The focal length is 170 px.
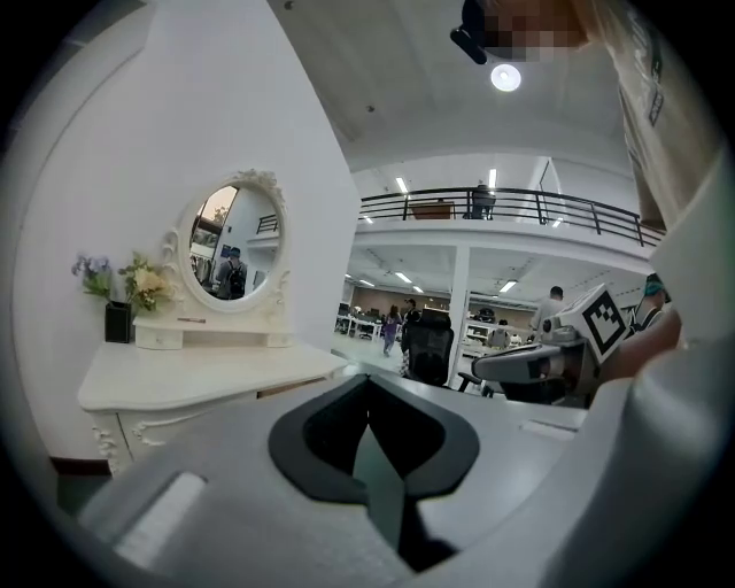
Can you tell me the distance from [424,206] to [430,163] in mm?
2029

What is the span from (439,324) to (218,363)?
1710 mm

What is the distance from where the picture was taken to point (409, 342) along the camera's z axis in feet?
5.213

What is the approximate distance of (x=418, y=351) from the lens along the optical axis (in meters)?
1.570

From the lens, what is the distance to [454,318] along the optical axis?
2.658 m

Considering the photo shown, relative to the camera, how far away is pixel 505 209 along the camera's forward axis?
2977mm

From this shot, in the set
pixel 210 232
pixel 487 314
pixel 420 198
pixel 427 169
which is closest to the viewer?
pixel 210 232

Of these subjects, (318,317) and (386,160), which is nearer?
(318,317)

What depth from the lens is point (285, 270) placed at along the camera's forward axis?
0.945 meters

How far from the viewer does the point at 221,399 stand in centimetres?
34.3

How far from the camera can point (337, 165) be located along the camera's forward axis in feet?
3.971

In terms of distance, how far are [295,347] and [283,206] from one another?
0.793 m

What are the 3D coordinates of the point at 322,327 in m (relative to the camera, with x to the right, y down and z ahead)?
(-0.363, 0.290, 1.342)

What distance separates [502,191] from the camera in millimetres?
2791

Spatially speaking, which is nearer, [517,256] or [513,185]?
[517,256]

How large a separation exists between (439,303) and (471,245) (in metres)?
2.852

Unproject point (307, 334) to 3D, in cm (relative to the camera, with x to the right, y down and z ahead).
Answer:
(-43.6, 31.2, 119.4)
